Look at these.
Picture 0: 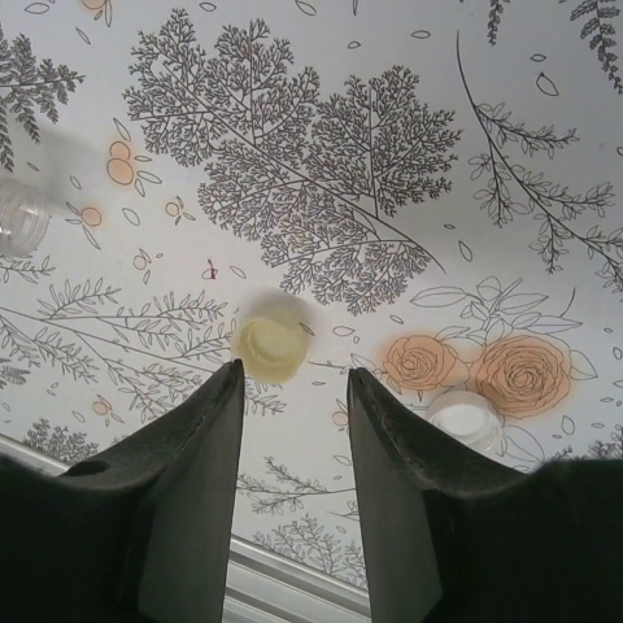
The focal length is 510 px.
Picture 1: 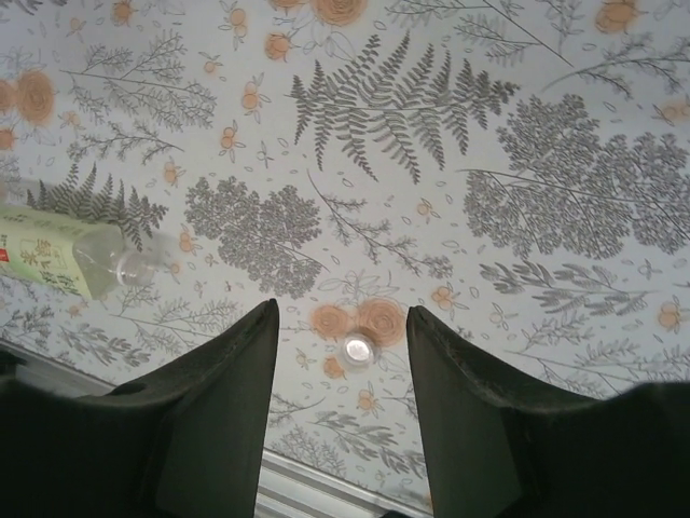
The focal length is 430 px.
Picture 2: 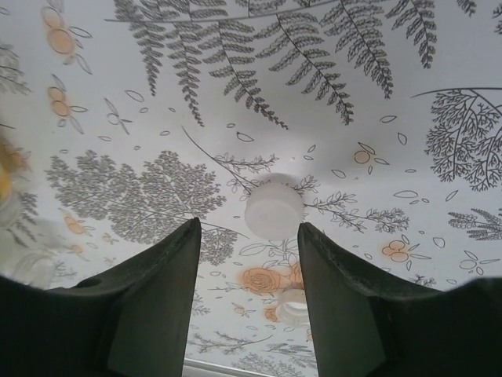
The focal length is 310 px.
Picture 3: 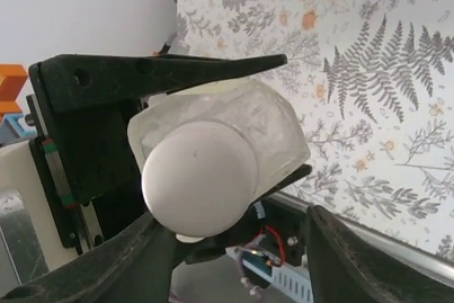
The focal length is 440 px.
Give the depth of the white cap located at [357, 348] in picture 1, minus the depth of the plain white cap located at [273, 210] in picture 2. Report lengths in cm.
16.9 cm

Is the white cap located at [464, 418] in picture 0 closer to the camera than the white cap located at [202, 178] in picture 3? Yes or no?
no

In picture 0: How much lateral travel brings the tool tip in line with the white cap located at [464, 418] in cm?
6.9 cm to the right

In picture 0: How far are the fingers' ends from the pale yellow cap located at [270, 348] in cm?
about 6.7 cm

